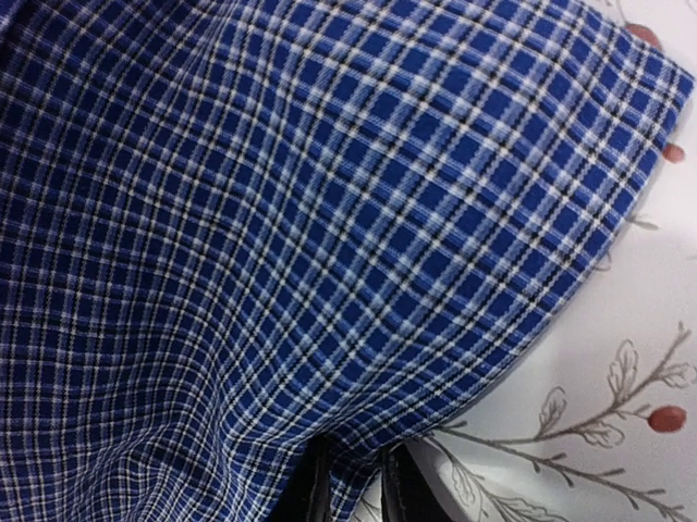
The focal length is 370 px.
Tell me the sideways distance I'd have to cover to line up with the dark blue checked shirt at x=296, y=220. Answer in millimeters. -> 14mm to the left
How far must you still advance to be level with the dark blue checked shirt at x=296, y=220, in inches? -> around 0.7in
